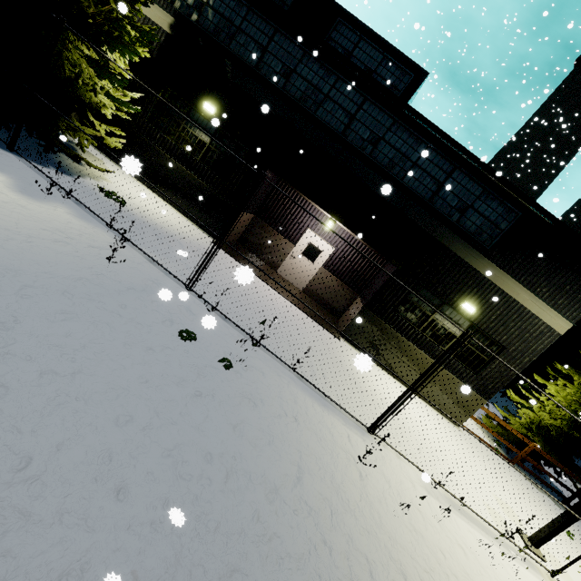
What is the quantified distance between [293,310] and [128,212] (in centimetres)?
601

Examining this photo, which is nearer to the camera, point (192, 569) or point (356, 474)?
point (192, 569)

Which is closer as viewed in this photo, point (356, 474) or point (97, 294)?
point (97, 294)

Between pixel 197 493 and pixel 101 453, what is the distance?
107 centimetres

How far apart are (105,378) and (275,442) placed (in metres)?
2.57

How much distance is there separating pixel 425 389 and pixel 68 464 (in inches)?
461

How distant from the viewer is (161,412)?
364 cm

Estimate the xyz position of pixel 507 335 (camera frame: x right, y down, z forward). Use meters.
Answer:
(7.93, 1.64, 10.60)

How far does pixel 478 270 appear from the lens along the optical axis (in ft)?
33.9

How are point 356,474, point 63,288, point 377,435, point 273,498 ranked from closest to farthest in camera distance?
1. point 273,498
2. point 63,288
3. point 356,474
4. point 377,435

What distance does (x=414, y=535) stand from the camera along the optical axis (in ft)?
15.6

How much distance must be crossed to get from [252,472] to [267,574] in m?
1.02

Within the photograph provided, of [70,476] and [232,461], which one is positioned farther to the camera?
[232,461]

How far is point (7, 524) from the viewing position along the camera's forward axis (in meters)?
2.10

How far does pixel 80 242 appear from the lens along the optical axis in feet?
18.2

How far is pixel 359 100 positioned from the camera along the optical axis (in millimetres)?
10039

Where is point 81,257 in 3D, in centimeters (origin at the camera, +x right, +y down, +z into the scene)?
(-375, -59, 520)

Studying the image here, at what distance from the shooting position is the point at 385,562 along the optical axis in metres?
3.95

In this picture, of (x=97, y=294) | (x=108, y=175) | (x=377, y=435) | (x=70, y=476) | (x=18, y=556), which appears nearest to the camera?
(x=18, y=556)

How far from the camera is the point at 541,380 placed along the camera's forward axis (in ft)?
45.9

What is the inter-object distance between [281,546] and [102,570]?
5.98 feet

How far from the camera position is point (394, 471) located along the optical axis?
596 cm

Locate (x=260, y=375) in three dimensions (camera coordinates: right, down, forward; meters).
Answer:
(-0.58, 1.68, 5.74)
